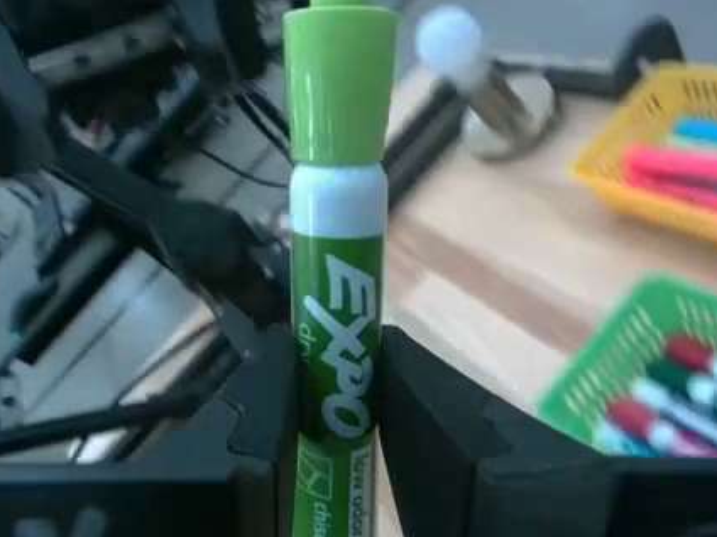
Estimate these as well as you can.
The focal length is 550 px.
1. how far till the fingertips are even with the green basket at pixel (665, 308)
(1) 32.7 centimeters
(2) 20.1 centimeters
2
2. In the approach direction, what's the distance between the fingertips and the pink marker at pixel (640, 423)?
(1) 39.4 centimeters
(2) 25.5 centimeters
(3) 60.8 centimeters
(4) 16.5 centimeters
4
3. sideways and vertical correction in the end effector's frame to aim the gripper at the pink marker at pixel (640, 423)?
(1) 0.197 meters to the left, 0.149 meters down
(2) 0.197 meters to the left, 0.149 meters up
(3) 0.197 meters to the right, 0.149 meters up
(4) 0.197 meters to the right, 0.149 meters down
4
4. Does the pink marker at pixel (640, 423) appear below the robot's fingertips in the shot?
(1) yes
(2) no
1
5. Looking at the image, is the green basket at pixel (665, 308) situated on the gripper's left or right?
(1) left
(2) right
2
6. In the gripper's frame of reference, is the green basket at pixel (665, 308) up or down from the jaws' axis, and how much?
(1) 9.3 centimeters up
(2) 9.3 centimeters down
2
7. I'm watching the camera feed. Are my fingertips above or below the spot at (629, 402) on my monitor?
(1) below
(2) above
2
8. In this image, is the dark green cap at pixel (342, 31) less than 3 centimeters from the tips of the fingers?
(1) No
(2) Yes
1
